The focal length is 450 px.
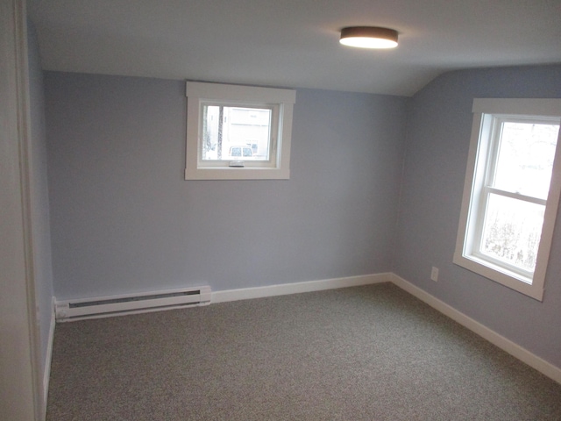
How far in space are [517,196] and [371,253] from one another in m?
1.51

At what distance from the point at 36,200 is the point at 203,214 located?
56.8 inches

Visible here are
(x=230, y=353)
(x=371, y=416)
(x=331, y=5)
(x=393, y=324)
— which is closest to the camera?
(x=331, y=5)

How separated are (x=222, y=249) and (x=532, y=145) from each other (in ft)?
8.24

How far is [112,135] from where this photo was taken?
10.8 feet

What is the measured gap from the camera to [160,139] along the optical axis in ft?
11.3

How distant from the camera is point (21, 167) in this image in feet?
3.73

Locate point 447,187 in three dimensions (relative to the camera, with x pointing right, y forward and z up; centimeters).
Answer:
(142, 380, 20)

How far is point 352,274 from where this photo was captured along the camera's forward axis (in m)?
4.39

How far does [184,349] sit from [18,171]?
2.24 m

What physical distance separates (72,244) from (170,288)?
0.83m

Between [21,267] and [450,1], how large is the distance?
5.59 ft

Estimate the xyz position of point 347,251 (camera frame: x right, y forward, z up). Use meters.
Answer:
(0.65, 4.31, -0.39)

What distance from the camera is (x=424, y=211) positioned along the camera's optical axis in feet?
13.4

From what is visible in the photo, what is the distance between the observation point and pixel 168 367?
2.87 m

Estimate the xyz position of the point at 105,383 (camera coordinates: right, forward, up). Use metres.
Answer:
(-1.04, 2.67, -1.03)

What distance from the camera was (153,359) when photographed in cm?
295

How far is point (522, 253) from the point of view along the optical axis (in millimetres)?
3295

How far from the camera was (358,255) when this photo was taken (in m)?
4.37

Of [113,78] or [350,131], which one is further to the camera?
[350,131]

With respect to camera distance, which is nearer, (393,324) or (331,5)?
(331,5)

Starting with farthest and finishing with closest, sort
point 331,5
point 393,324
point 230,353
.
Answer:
point 393,324, point 230,353, point 331,5
